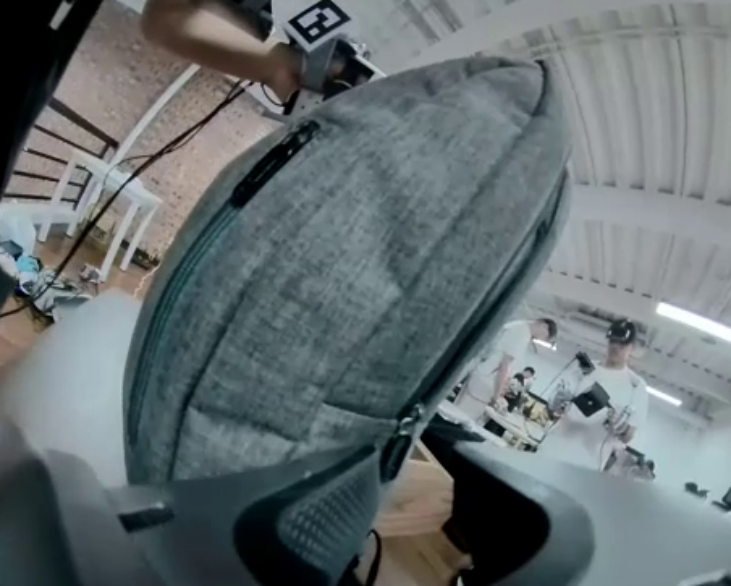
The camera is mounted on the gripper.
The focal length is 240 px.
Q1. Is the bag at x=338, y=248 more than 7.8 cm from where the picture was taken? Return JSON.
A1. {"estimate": true}

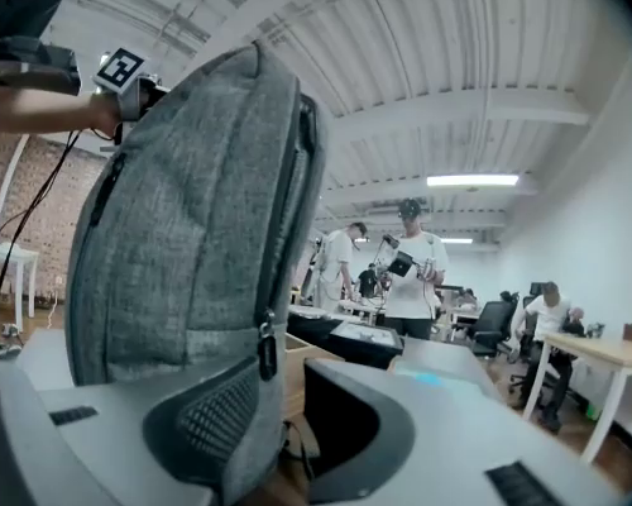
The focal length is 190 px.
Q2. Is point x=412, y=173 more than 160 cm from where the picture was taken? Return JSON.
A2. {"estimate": true}

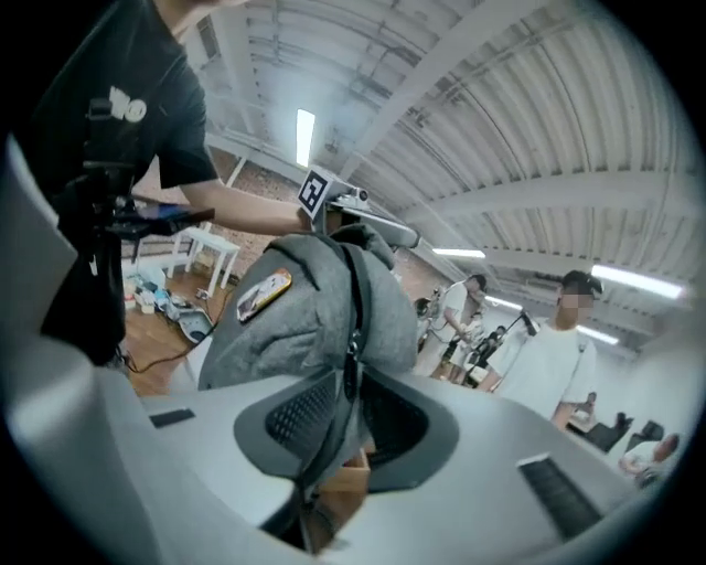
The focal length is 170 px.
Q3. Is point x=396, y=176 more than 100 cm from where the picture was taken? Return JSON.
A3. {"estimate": true}

